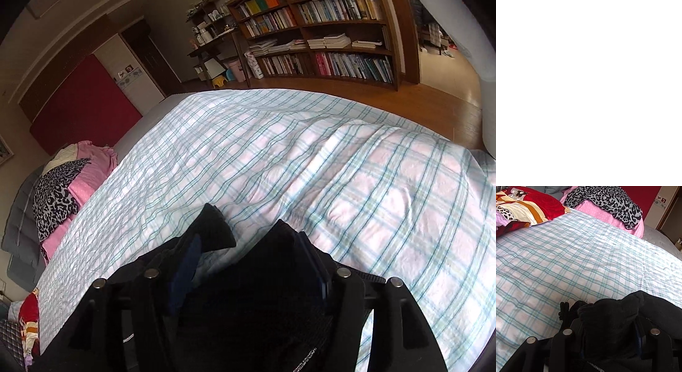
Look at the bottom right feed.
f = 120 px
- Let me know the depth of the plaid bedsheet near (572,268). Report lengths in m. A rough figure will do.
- 0.31 metres.
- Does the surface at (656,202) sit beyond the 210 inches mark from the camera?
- No.
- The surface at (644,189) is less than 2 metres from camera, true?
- No.
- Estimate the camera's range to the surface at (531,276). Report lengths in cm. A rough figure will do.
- 24 centimetres.
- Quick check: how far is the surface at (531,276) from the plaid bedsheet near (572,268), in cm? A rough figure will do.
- 11 centimetres.
